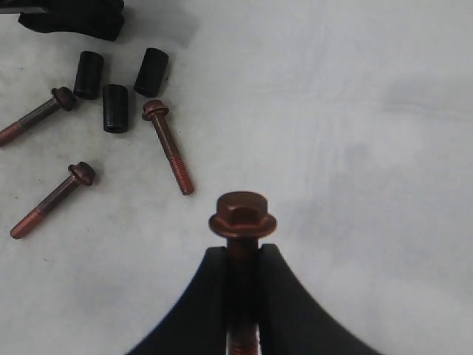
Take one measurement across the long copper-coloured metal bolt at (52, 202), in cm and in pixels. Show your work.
Actual span ≈ 7.2 cm
Edge pixels: (17, 238), (89, 166)
Apparent span = √((89 − 17)² + (238 − 166)²) = 102 px
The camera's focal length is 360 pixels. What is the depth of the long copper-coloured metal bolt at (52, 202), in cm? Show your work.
Depth = focal length × actual span / apparent span = 360 × 7.2 / 102 = 25.4 cm
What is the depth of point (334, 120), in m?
0.257
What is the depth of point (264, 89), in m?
0.269
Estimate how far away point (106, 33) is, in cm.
28.2
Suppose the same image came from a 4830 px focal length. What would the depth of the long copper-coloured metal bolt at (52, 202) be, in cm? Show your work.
Depth = focal length × actual span / apparent span = 4830 × 7.2 / 102 = 340.9 cm
